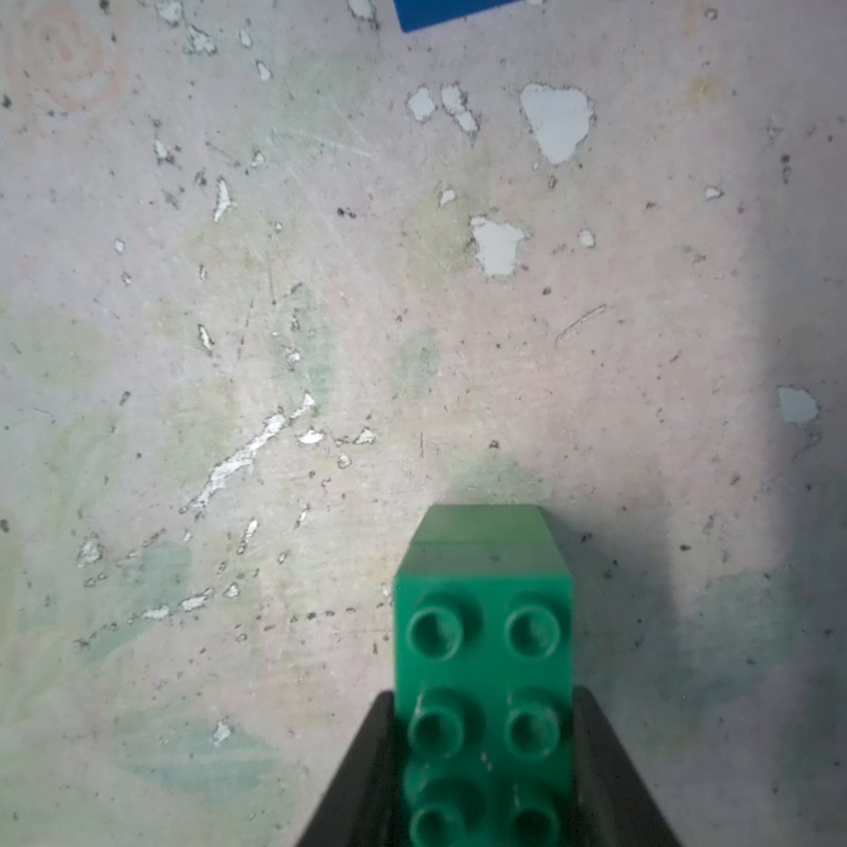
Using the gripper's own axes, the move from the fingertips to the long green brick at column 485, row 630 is 0 inches right, 1 inch up and 0 inches back.
